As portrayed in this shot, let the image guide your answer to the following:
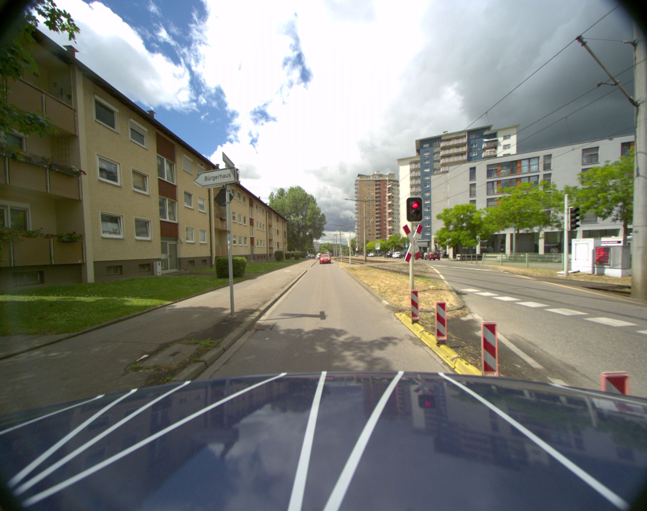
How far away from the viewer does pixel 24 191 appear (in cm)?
805

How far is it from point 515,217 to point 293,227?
51.5 m

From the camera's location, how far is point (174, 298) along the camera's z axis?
7747mm

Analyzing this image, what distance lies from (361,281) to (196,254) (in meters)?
14.2

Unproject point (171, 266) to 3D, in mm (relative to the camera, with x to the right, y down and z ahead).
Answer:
(-10836, 587, 16060)

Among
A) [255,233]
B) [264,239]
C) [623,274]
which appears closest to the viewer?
[623,274]

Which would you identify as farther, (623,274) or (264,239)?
(264,239)

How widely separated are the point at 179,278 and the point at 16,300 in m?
6.71

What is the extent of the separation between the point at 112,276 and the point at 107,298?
18.9 feet

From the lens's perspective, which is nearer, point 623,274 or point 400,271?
point 623,274

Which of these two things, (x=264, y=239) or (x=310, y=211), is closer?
(x=264, y=239)

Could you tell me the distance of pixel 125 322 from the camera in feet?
17.5

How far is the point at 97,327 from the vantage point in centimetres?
492

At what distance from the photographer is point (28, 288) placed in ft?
27.3

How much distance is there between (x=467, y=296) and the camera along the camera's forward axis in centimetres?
794

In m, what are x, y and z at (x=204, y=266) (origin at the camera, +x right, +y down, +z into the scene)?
(-10.65, 0.71, 20.11)

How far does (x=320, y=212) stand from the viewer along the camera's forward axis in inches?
2594

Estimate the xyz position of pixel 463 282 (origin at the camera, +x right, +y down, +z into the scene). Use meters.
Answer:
(6.90, 1.21, 11.31)

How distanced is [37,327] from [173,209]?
1364cm

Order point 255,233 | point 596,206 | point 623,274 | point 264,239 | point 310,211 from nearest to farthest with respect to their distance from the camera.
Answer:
point 623,274, point 596,206, point 255,233, point 264,239, point 310,211

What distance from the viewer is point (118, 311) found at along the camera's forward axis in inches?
238

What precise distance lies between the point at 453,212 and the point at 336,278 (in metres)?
23.5

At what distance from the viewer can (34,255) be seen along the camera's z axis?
8324 mm
